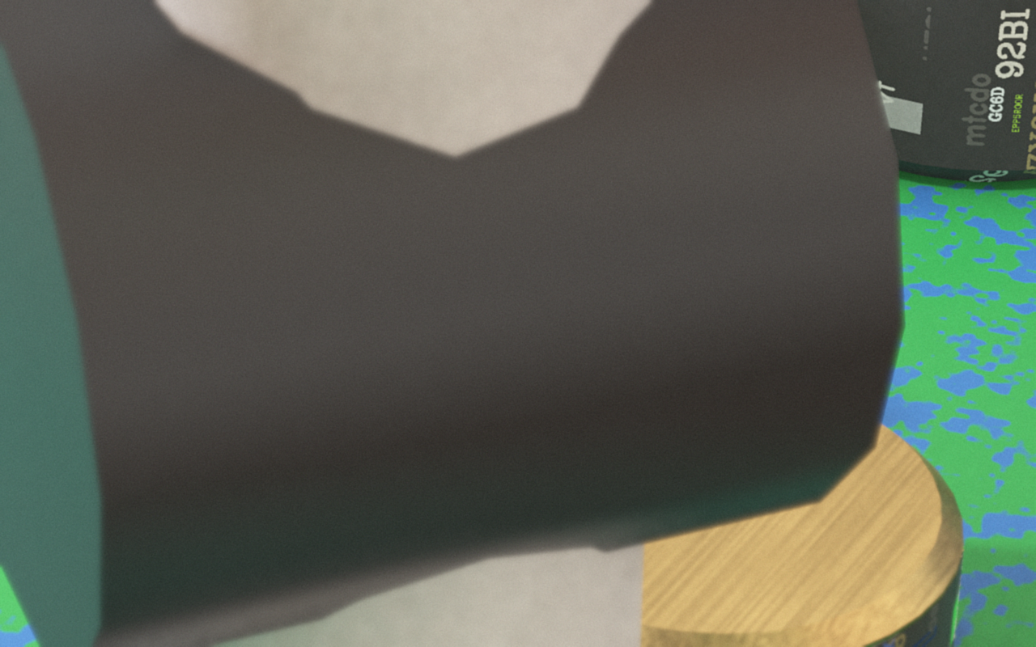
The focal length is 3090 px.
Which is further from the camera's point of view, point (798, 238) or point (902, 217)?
point (902, 217)

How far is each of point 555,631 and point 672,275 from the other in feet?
0.17

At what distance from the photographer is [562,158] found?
12.56 inches

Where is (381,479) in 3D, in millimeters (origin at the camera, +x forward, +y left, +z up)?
(320, 14, -16)

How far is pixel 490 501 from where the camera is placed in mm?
329

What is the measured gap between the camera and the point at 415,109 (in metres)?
0.31

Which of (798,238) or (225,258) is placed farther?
(798,238)

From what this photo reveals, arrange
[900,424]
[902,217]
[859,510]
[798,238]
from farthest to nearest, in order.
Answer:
[902,217] > [900,424] > [859,510] > [798,238]

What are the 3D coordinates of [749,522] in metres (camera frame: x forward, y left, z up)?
(0.511, -0.038, -0.033)

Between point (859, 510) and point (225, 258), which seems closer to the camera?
point (225, 258)

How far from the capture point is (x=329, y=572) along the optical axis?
0.33m

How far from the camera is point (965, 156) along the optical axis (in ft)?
2.23

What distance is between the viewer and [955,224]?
0.67m

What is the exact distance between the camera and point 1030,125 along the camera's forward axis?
26.57 inches

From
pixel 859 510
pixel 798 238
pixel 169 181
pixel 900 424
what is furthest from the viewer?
pixel 900 424

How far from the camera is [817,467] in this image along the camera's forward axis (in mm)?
349

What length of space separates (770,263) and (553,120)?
2.9 centimetres

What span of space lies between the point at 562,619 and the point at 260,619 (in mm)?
38

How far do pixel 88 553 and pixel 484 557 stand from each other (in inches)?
1.85

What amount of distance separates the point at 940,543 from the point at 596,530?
6.83 inches

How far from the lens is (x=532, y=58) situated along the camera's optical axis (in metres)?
0.32

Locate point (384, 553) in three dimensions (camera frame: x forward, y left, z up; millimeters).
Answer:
(328, 14, -24)

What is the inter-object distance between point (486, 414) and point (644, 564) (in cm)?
18.4
